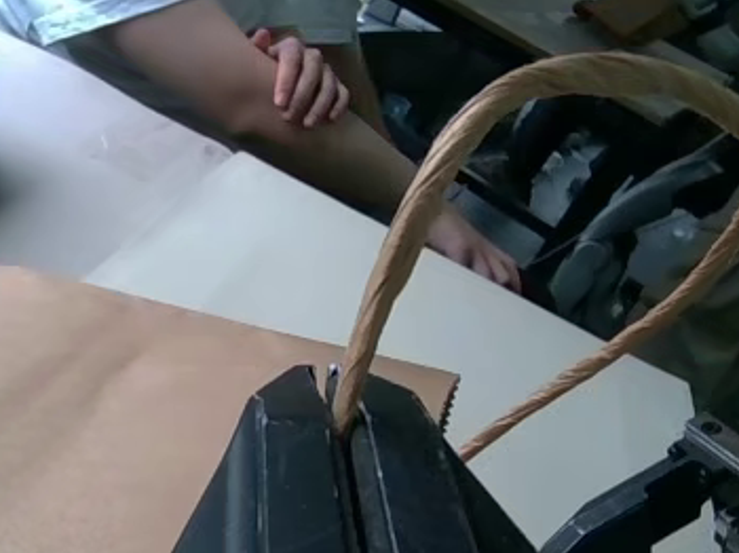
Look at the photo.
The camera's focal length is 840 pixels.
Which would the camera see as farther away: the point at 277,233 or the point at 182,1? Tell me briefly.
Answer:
That would be the point at 182,1.
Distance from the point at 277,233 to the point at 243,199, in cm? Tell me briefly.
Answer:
Approximately 4.4 cm.
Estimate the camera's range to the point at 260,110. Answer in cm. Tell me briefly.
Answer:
Approximately 81.7 cm.
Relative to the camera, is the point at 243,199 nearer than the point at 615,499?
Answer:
no
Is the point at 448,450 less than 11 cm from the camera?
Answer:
yes
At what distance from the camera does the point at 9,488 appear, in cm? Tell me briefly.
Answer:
The point at 9,488 sits about 16.3 cm away.
